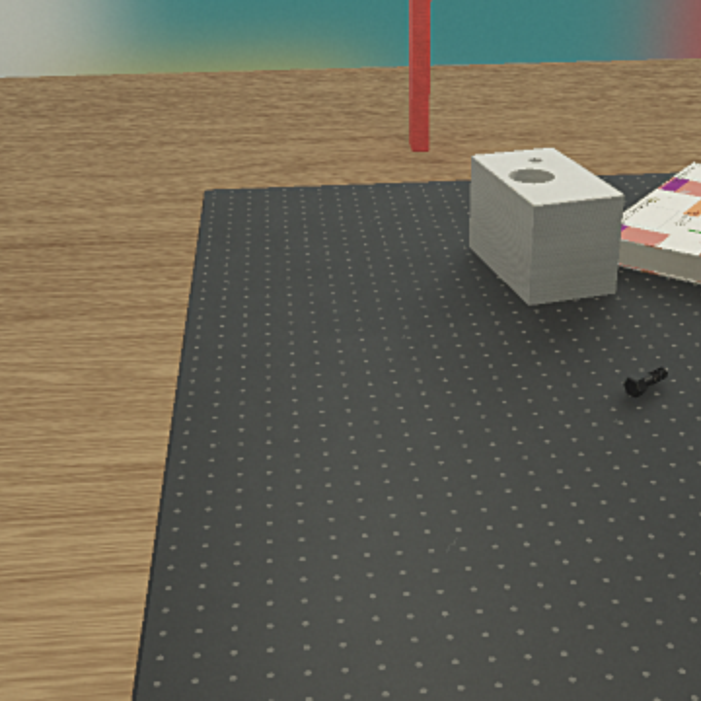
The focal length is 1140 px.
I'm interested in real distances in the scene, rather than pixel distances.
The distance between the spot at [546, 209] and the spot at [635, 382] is 4.8 inches.
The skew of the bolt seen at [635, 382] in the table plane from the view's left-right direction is 37°.
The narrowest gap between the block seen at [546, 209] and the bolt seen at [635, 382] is 3.9 inches.
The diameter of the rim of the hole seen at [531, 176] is 1.1 inches.
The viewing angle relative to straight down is 63°.
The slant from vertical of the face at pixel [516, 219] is 0°.
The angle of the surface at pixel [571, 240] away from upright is 0°.
